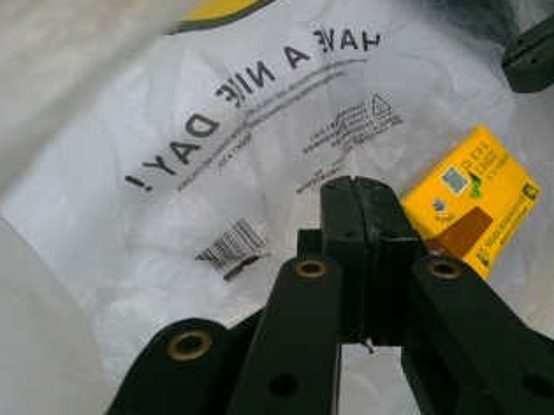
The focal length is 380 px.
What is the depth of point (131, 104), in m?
0.233
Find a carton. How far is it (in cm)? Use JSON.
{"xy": [470, 199], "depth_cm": 14.4}
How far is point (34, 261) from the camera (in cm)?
18.5
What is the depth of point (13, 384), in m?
0.165
